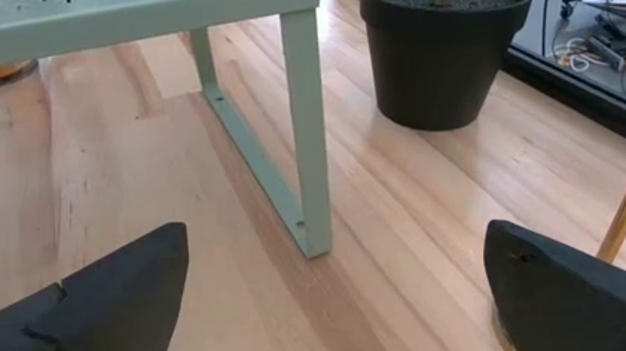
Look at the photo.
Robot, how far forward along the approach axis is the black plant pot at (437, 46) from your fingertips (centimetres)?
Approximately 21.9 centimetres.

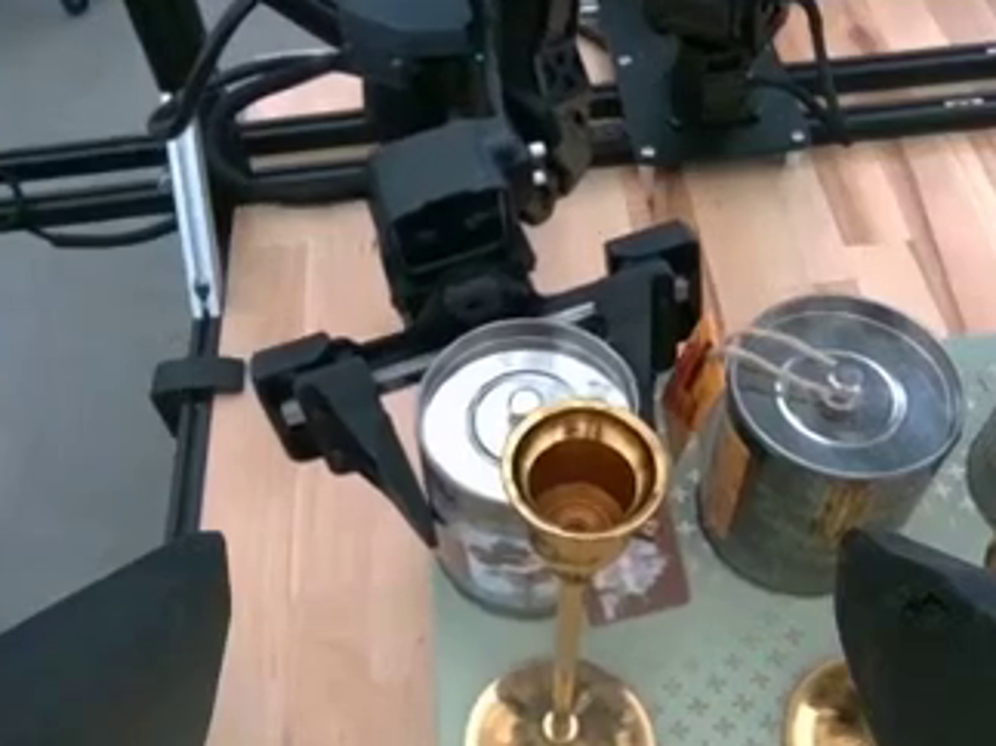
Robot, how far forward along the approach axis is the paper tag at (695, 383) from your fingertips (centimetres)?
Approximately 25.1 centimetres.

